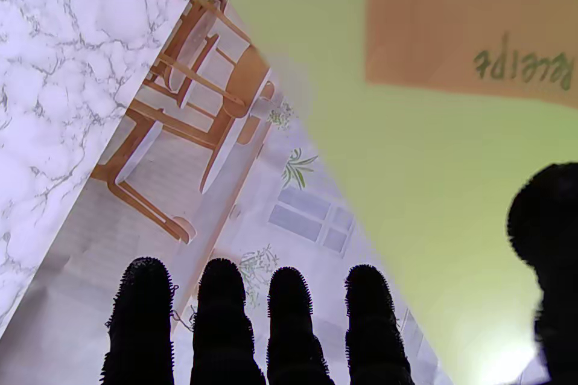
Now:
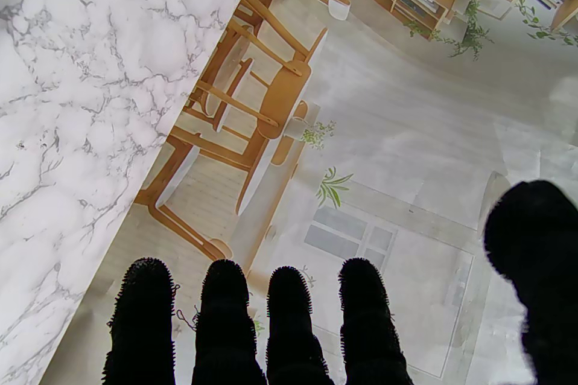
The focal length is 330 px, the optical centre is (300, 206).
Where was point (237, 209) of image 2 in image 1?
[201, 187]
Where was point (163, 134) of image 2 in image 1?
[123, 105]
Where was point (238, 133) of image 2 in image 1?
[203, 110]
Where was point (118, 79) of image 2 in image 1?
[72, 40]
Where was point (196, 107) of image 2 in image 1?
[159, 81]
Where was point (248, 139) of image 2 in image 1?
[213, 117]
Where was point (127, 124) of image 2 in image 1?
[82, 89]
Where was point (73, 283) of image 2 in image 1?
[25, 255]
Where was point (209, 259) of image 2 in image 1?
[174, 238]
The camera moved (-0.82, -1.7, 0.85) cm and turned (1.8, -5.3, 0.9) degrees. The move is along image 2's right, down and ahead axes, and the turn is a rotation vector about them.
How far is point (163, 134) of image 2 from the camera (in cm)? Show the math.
Same point in image 1: (123, 105)
Lens distortion: small
With the camera's turn undone = (123, 105) rotated by (-1.8, 5.3, -0.9) degrees = (160, 123)
Shift in y = 123 - 134 = -11 px
Pixels from centre = 123 - 206 = -83 px
Depth = (focal length * move down - pixels from centre * move ahead) / shift = (330 * (-1.7) - (-83) * 0.85) / (-11) = (-561 - (-70.55)) / (-11) = -490.45 / (-11) = 44.6 cm
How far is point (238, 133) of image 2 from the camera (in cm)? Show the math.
Same point in image 1: (203, 110)
Lens distortion: small
With the camera's turn undone = (203, 110) rotated by (-1.8, 5.3, -0.9) degrees = (235, 124)
Shift in y = 124 - 133 = -9 px, too small to triangulate
Depth: about 60.8 cm
